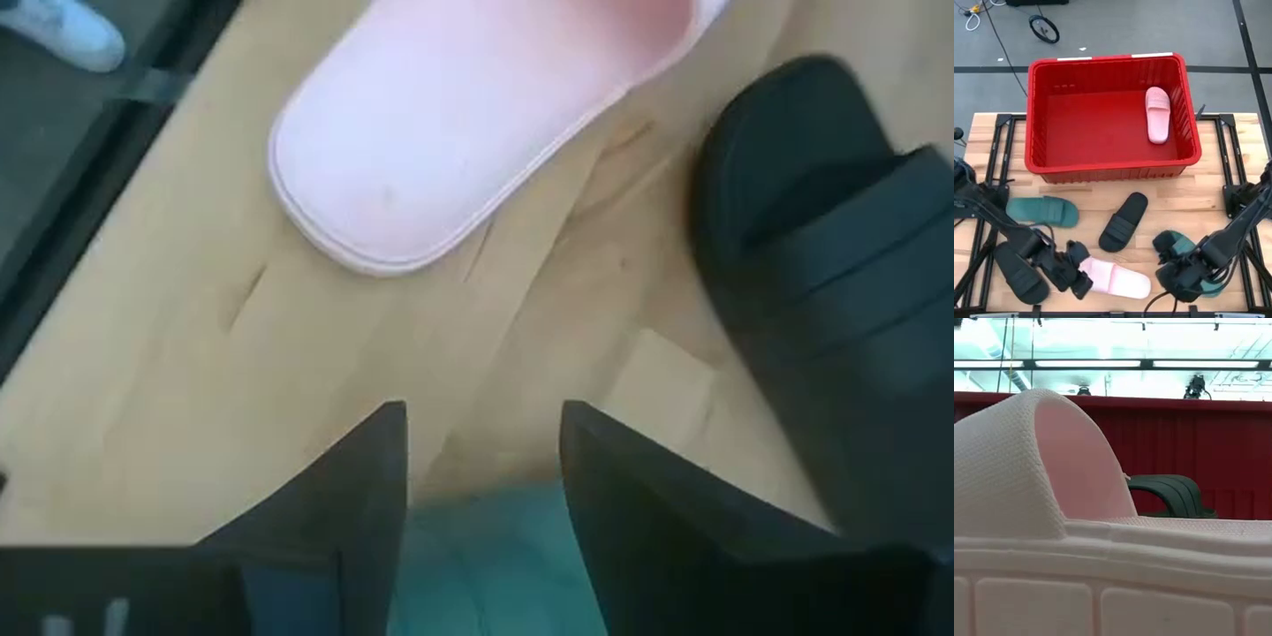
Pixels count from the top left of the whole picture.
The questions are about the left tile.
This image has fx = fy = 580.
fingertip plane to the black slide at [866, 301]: 10 cm
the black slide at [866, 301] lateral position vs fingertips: Right: 14 cm
